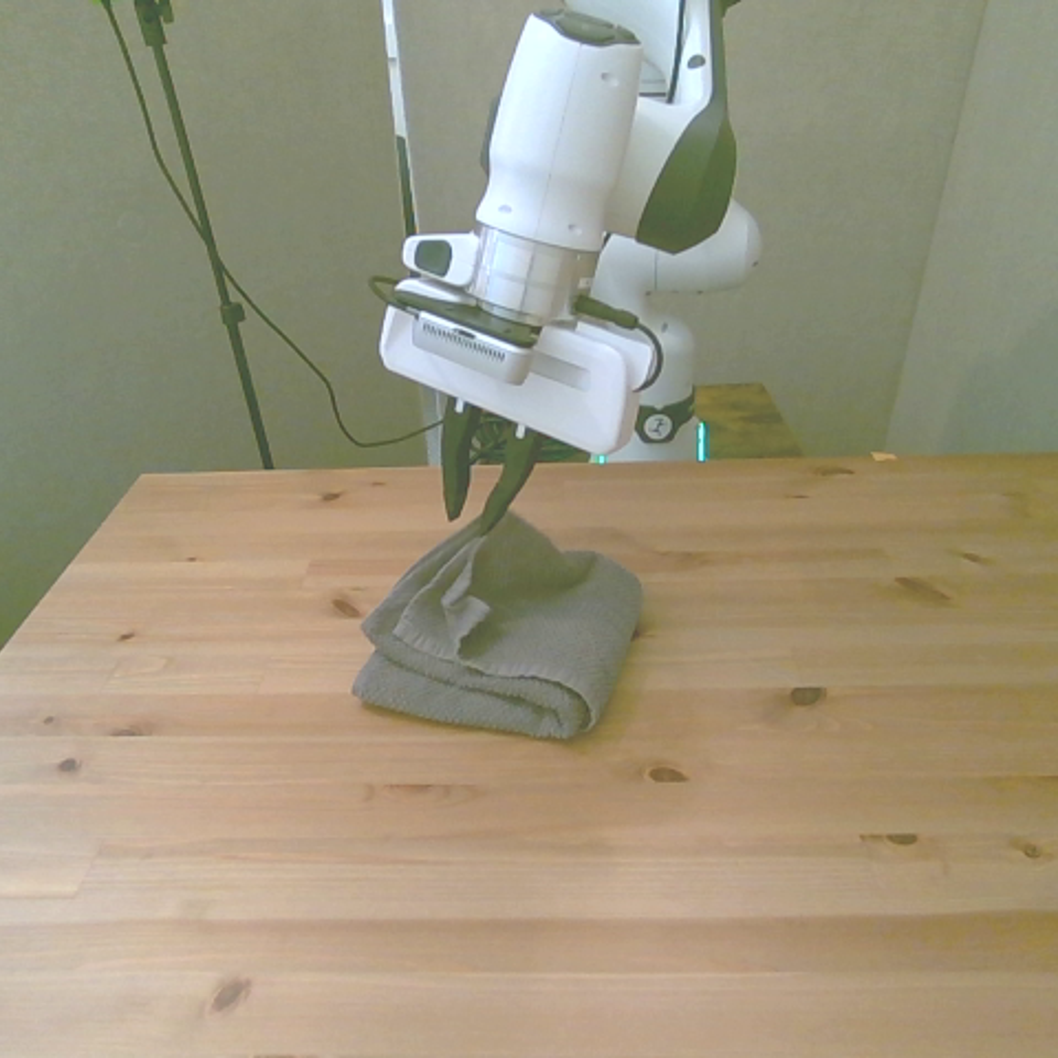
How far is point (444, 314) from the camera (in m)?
0.616
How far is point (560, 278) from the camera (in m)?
0.558
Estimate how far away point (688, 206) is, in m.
0.600
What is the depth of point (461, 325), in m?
0.612
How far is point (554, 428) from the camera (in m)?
0.596
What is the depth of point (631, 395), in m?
0.591
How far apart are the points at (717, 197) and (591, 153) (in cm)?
12.5
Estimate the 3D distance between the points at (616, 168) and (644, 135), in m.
0.070
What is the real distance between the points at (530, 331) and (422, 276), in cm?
9.0
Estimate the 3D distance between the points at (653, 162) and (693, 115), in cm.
5.5
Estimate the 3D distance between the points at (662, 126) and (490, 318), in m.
0.182
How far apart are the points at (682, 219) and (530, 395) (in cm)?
16.6
